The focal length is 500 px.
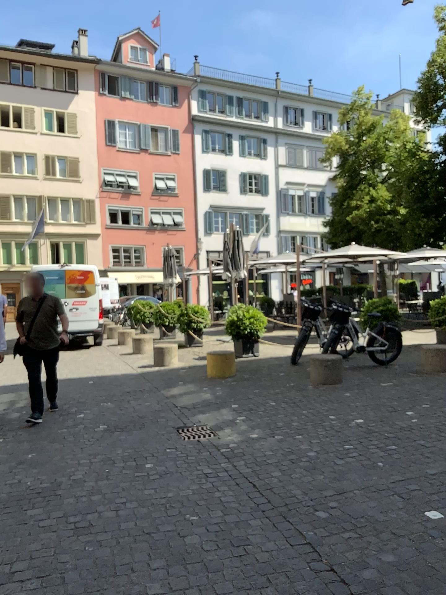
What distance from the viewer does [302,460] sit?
13.7 ft

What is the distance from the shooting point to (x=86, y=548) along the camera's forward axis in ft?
9.15

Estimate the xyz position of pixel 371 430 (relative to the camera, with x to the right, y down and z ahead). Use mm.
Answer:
(1438, 1306, 4863)

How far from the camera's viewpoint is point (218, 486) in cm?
369

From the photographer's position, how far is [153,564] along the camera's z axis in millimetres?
2615

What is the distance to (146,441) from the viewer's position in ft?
15.9

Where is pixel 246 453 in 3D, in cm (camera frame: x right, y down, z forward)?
(20, 140, 443)

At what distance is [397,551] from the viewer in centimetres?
268

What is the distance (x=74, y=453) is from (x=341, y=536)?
2.62m

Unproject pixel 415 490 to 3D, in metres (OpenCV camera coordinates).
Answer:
(1.31, 1.33, 3.41)

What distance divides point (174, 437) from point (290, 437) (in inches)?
45.3

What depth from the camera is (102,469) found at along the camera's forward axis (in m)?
4.08

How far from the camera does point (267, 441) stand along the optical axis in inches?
187

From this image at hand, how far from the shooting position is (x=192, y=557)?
106 inches
